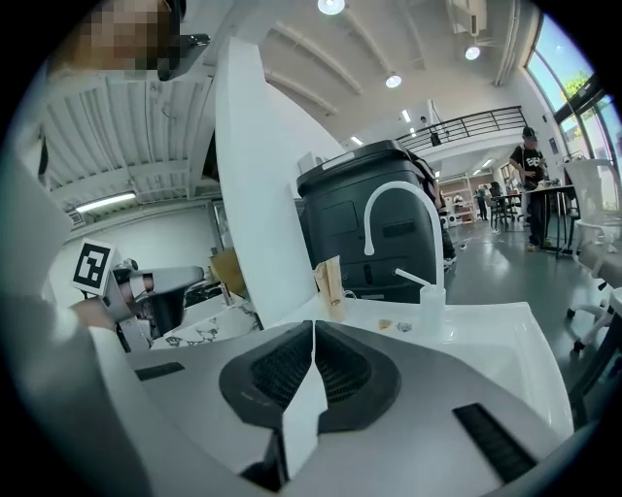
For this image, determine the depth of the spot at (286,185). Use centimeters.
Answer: 61.5 cm
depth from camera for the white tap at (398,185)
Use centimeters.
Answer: 26.7 cm
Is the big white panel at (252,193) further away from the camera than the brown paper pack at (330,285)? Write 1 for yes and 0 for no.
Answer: 1
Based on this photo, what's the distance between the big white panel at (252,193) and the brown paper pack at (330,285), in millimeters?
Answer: 430 mm
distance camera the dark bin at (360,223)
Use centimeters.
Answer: 55.7 cm
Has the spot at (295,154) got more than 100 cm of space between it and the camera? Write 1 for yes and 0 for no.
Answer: 1
